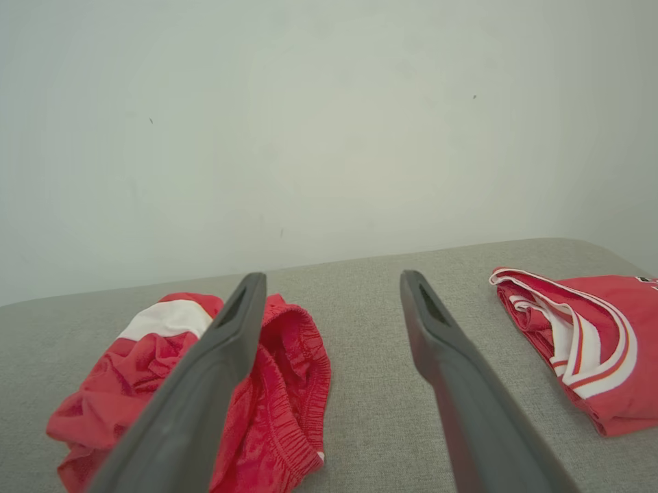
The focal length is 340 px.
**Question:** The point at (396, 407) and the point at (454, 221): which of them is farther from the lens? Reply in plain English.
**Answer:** I think the point at (454, 221).

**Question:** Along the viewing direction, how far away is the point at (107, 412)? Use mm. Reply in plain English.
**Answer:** Roughly 172 millimeters.

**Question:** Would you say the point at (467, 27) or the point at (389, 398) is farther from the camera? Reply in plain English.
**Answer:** That's the point at (467, 27).

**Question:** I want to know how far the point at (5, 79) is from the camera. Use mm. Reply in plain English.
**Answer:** The camera is 624 millimeters from the point at (5, 79).

